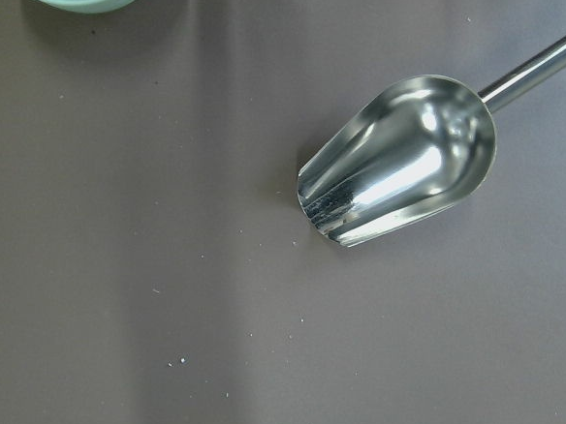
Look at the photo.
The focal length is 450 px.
(1) depth of the spot at x=521, y=33
Round it.
Solution: Around 35 centimetres.
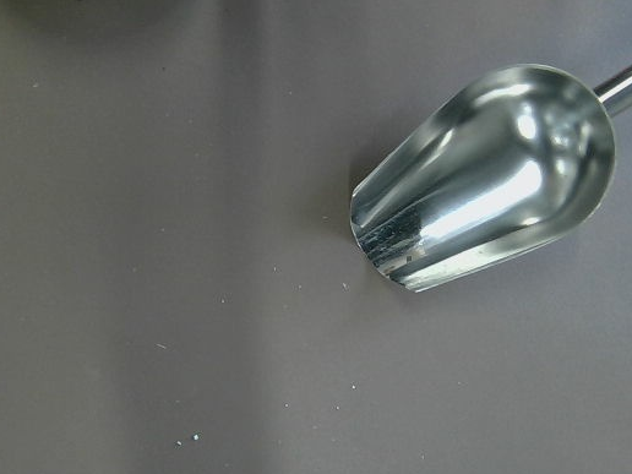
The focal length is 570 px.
(2) depth of the metal scoop at x=481, y=180
Round it.
Solution: Around 32 centimetres.
